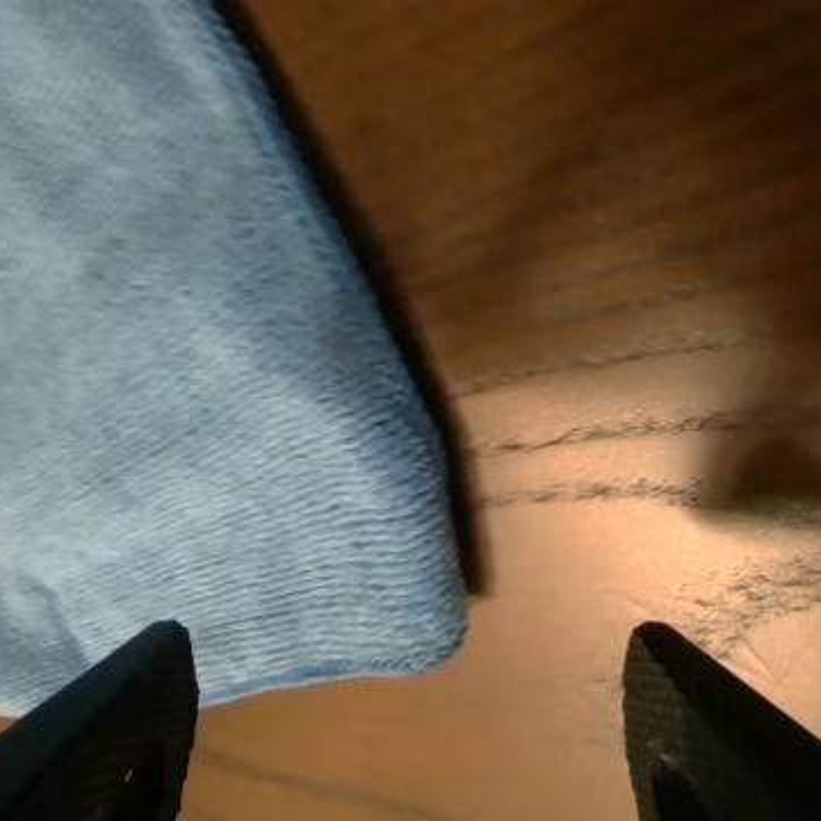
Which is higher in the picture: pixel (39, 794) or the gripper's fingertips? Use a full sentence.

The gripper's fingertips are higher in the picture.

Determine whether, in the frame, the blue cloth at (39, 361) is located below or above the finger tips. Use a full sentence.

In the frame, the blue cloth at (39, 361) is above the finger tips.

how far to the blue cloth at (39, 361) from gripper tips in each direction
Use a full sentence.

It's 8.3 centimeters to the left, 1.1 centimeters up and 8.5 centimeters forward.

